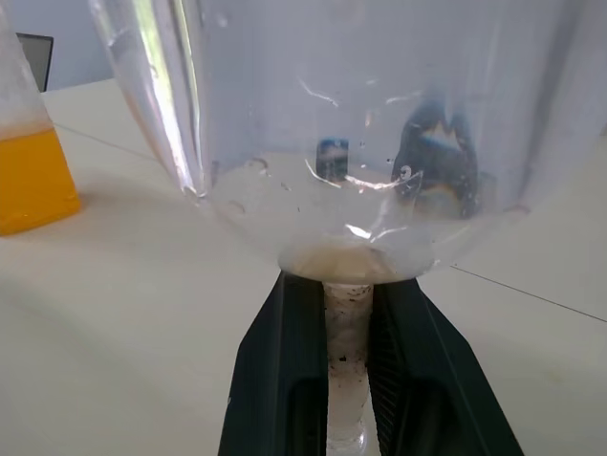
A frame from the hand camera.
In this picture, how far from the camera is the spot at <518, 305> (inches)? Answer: 7.3 in
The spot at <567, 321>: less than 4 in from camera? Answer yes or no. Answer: no
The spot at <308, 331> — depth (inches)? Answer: 2.4 in
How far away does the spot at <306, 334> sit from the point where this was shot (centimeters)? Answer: 6.2 cm
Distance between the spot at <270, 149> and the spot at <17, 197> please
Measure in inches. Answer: 9.1 in
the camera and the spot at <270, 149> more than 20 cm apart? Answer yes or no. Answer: no
